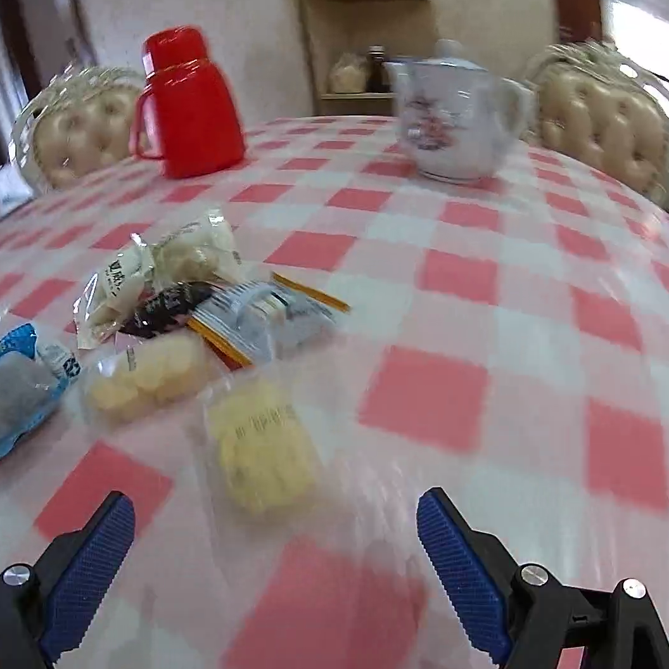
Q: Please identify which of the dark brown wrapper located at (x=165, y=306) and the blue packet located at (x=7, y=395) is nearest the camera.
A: The blue packet sits closer.
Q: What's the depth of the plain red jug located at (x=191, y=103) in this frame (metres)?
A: Maybe 0.411 m.
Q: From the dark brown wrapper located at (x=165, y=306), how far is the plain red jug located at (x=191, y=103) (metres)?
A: They're about 0.393 m apart.
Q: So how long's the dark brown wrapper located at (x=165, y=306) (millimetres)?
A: That's around 65 mm.
